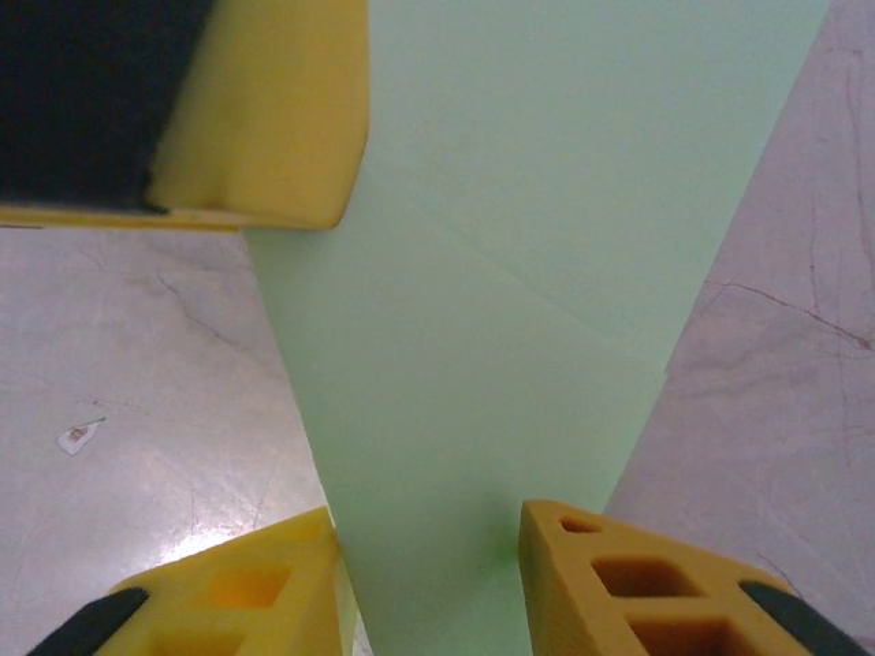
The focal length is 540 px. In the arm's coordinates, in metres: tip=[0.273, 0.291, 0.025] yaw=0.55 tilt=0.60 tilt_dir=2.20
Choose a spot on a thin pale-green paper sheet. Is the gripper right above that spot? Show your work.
Thin pale-green paper sheet: at (479, 334)
Spot straight below the gripper: (440, 528)
Error right in the image ≈ 0.007 m
Error up in the image ≈ 0.034 m
Image right, in the arm's axes = (cos(yaw), sin(yaw)) = (cos(0.55), sin(0.55)) = (0.853, 0.523)
Image up, in the arm's axes = (-sin(yaw), cos(yaw)) = (-0.523, 0.853)
Move = error right * image right + error up * image up = 0.007 * (0.853, 0.523) + 0.034 * (-0.523, 0.853) = (-0.012, 0.033) m
New position = tip + move = (0.273, 0.291) + (-0.012, 0.033) = (0.261, 0.324) m
Distance to move = sqrt((-0.012)^2 + 0.033^2) = 0.035 m
Lined up (within 0.02 m)? 0.035 >= 0.02, so no
